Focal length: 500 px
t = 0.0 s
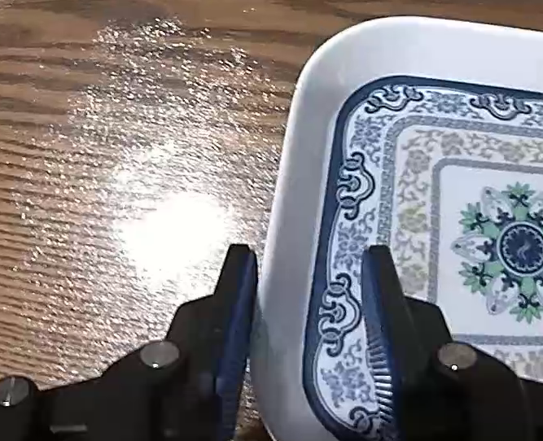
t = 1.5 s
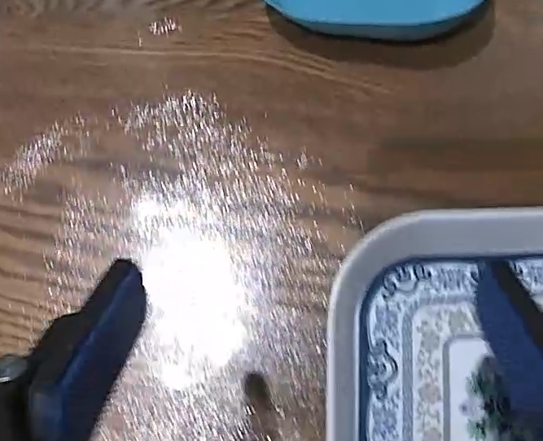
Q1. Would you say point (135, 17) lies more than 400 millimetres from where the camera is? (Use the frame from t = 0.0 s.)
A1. No

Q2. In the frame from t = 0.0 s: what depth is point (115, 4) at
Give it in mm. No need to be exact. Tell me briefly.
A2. 196 millimetres, roughly.

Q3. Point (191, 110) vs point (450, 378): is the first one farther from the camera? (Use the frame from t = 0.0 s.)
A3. Yes

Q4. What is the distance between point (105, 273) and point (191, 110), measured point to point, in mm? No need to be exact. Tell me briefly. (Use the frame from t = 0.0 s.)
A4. Around 66 millimetres.

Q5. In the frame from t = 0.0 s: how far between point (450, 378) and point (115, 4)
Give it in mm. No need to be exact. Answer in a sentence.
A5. It comes to 196 millimetres.

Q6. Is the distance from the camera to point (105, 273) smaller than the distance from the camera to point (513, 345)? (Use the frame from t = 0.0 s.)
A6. No

